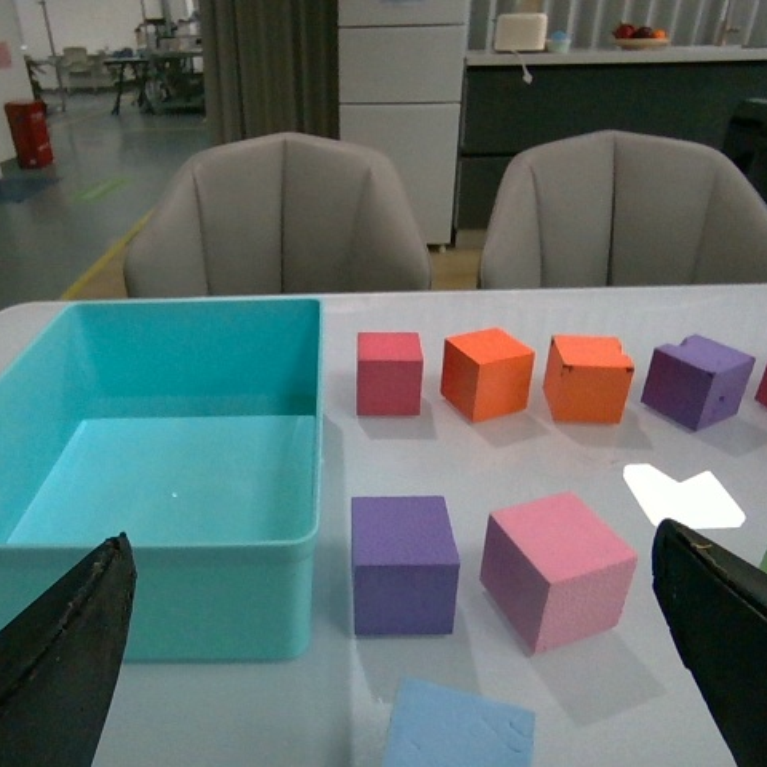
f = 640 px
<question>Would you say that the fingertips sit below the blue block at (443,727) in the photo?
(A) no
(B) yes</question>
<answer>A</answer>
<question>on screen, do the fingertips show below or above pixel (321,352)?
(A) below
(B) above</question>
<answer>A</answer>
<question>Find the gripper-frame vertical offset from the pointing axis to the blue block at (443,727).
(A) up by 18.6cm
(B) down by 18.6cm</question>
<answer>B</answer>
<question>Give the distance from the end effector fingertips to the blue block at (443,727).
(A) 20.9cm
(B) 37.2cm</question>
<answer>A</answer>
